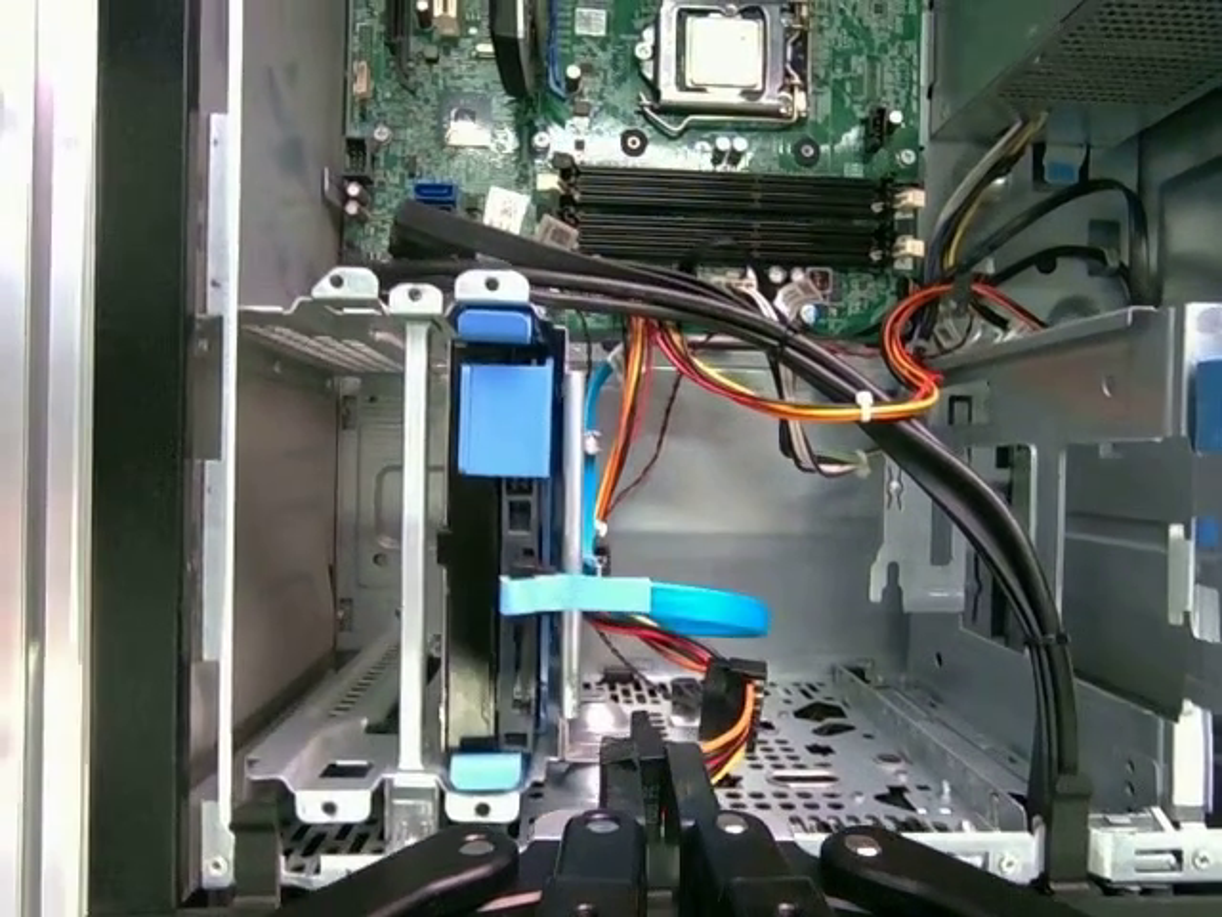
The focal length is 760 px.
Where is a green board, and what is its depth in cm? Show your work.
Pixel: (461, 132)
Endpoints: (348, 128), (917, 128)
Span in the image = 917 - 348 = 569 px
Physical span: about 24.3 cm
Depth = focal length * physical span / span in the image = 760 * 24.3 / 569 = 32.5 cm
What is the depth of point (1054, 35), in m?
0.25
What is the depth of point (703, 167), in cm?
32.0
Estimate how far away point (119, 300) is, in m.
0.16
